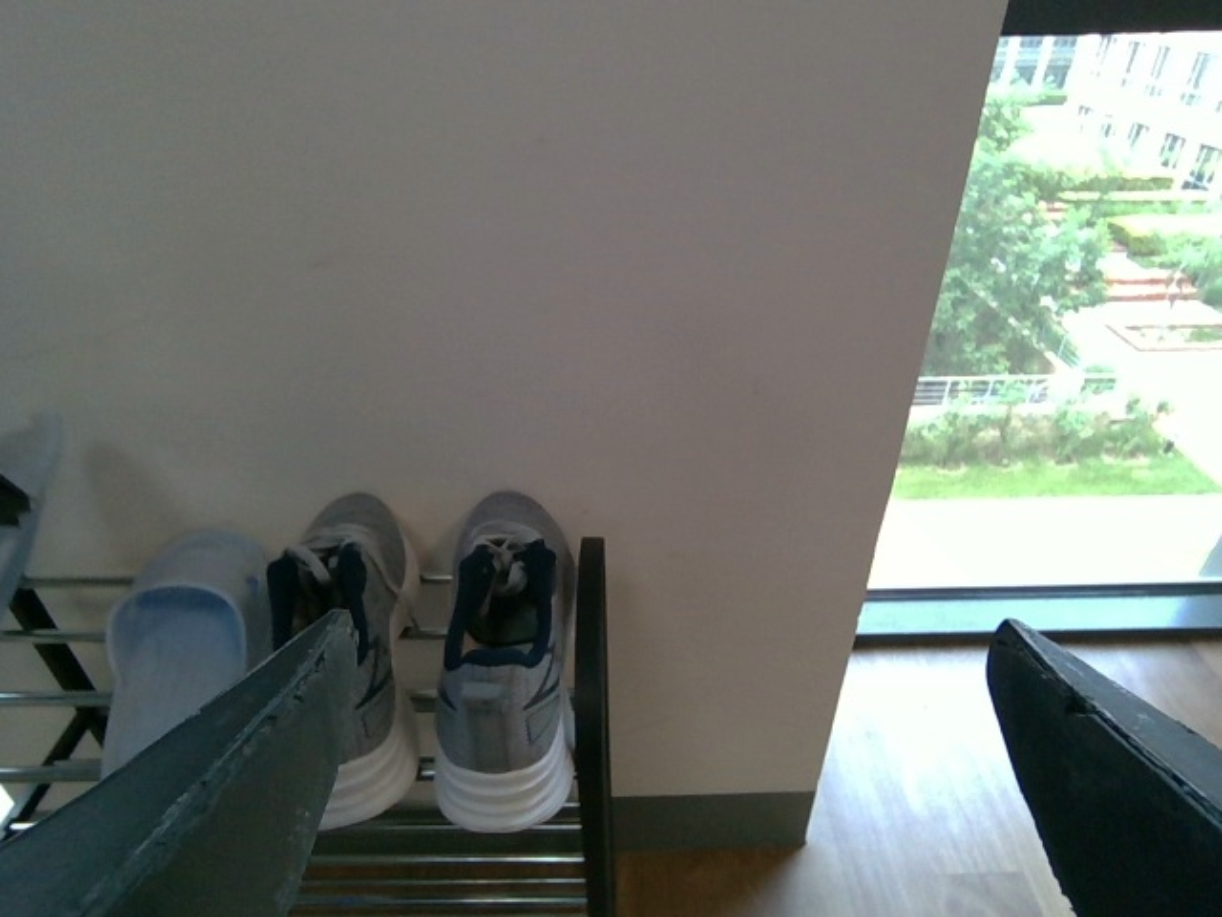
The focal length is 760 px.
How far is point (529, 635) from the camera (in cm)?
49.0
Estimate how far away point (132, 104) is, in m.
0.44
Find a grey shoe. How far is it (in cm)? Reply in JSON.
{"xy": [503, 696], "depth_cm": 45.9}
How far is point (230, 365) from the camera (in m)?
0.53
